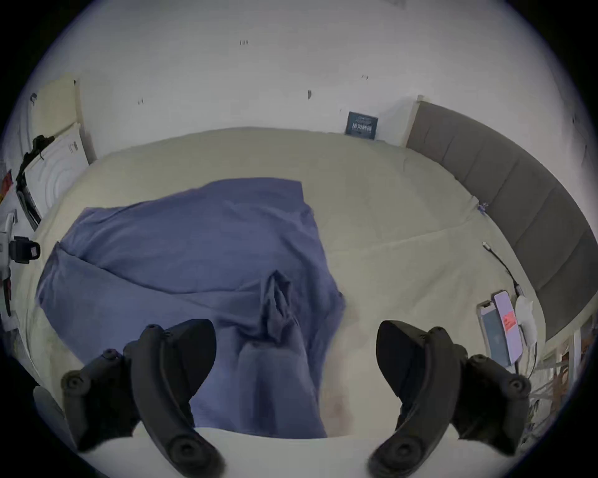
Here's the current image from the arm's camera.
the point at 348,101 depth value:
0.711 m
the point at 200,278 depth (from camera):
0.217 m
measured distance the point at 187,116 to the point at 200,278:
0.968 m
the point at 310,329-to-point at 187,116 depth gap:
0.507 m
